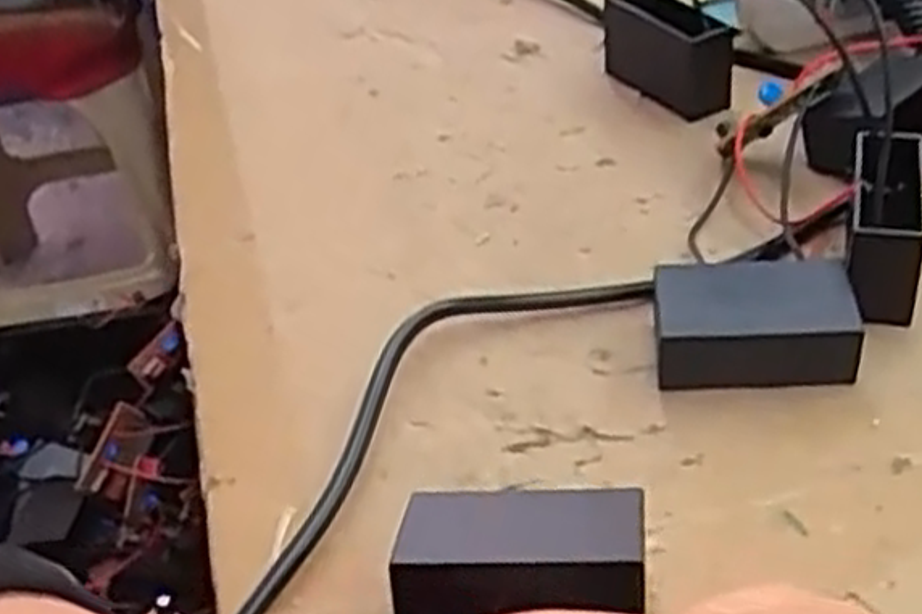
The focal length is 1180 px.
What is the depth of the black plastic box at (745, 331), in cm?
29.1
